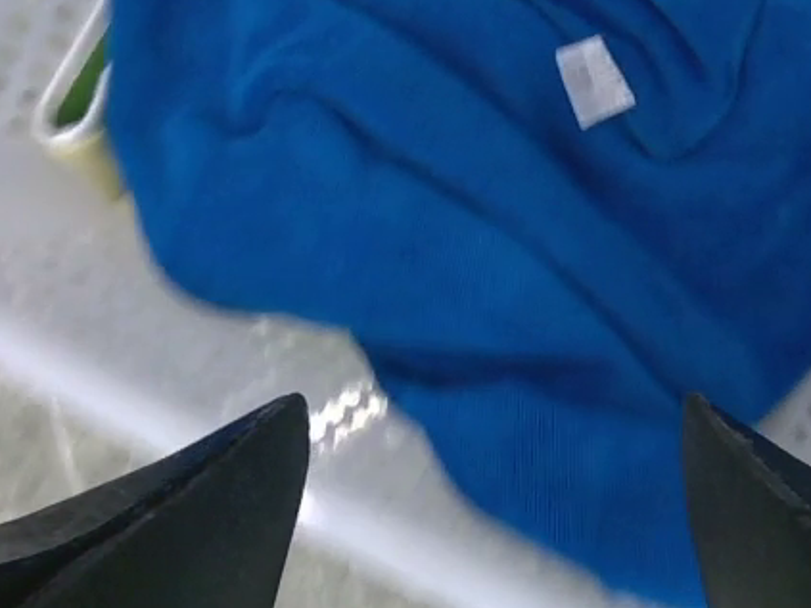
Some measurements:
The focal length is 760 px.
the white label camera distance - 253 mm.
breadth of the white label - 20 mm.
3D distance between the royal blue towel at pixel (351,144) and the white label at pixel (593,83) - 84 mm.
